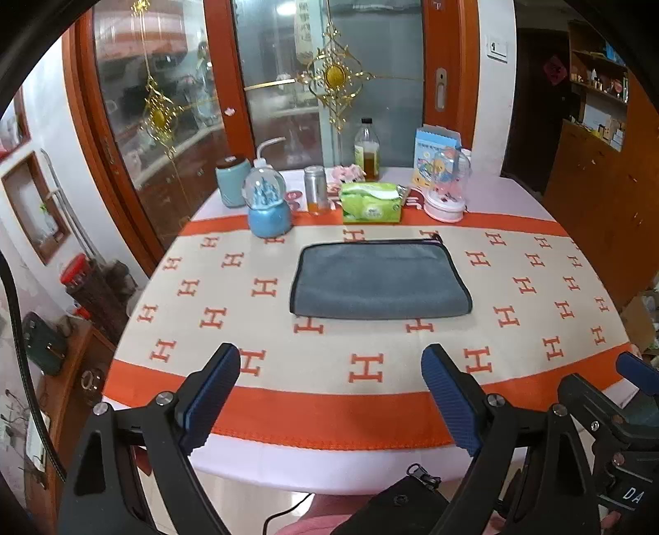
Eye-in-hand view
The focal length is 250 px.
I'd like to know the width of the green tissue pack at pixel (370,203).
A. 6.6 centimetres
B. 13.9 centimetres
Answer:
B
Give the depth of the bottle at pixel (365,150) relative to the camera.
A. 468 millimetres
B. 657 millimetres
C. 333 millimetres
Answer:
B
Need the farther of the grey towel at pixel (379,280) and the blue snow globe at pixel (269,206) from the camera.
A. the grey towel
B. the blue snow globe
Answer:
B
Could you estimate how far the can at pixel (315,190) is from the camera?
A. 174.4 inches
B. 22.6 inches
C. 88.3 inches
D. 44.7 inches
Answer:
B
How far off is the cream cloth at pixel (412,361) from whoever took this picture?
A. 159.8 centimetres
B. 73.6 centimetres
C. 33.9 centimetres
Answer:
C
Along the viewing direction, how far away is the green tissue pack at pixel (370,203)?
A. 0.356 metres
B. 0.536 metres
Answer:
B
